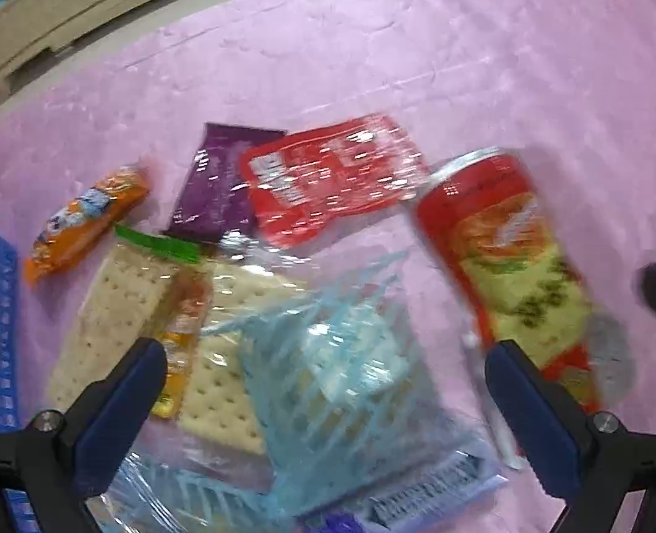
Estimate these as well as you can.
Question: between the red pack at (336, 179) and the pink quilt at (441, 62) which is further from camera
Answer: pink quilt

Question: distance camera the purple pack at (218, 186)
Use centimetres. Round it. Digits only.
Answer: 20

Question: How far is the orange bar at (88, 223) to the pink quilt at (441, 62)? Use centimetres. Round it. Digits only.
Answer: 25

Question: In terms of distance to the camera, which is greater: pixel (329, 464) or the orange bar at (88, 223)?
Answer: orange bar at (88, 223)

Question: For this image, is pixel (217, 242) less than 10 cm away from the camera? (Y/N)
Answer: N

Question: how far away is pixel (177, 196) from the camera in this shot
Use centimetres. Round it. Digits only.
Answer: 21

